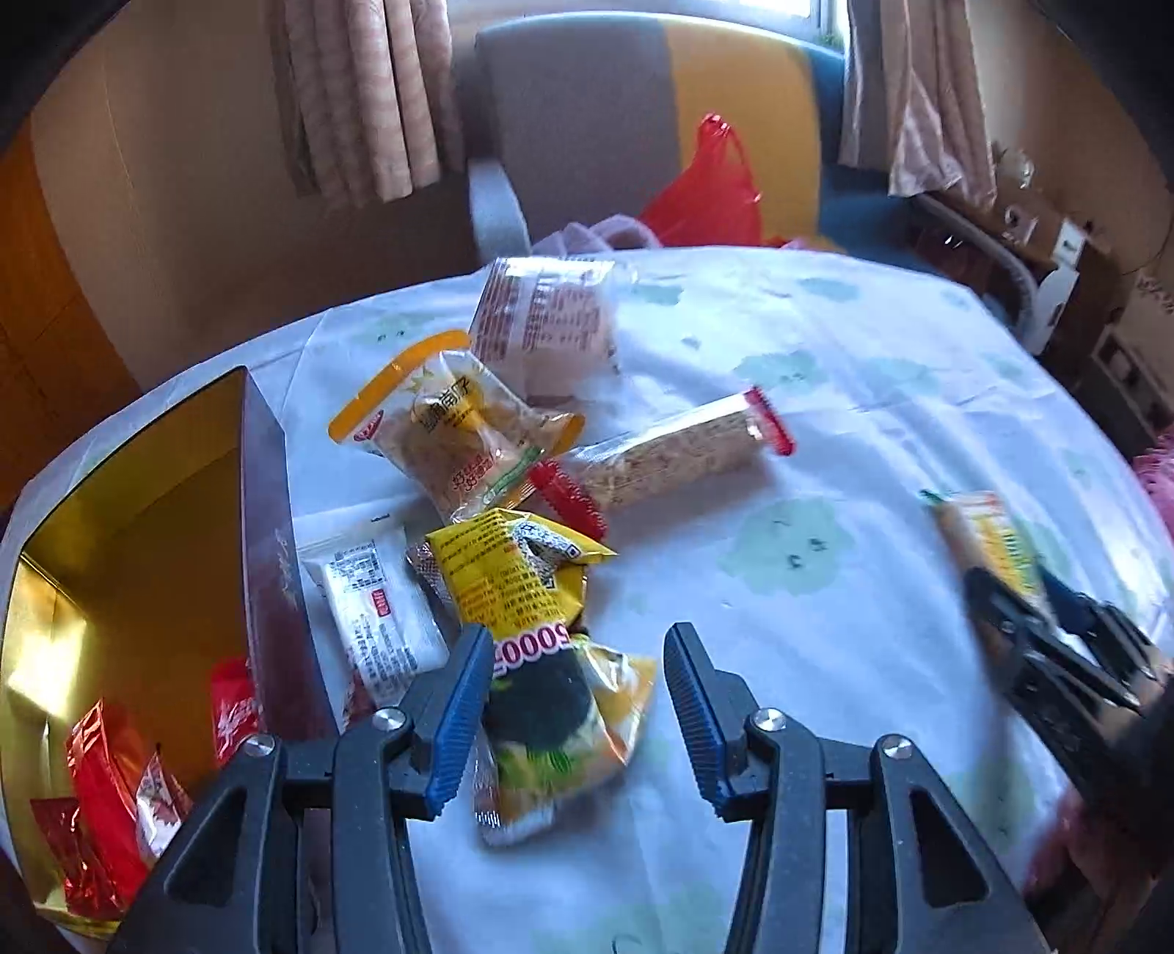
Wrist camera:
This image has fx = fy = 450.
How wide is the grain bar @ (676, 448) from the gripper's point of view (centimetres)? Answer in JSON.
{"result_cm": 2.9}

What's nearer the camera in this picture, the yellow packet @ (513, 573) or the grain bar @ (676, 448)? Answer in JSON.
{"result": "yellow packet"}

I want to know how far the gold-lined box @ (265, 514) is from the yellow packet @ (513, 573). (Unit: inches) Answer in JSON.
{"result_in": 4.6}

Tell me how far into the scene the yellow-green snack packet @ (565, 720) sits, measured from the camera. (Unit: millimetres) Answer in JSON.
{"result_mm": 120}

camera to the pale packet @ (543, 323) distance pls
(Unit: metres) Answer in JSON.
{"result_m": 0.202}

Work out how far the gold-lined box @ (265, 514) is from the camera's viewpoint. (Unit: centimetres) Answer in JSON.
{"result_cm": 16.0}

